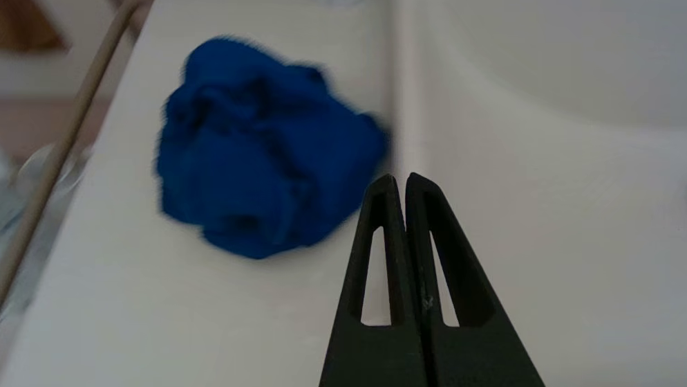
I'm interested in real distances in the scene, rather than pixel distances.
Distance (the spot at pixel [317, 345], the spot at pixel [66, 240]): 194 millimeters.
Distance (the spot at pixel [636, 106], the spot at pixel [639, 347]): 221 millimeters.
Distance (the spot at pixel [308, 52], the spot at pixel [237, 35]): 74 millimeters.
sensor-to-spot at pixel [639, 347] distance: 313 millimeters.
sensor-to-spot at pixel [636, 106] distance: 404 millimeters.
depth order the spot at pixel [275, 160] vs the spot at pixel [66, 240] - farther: The spot at pixel [66, 240].
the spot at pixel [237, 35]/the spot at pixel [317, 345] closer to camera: The spot at pixel [317, 345].
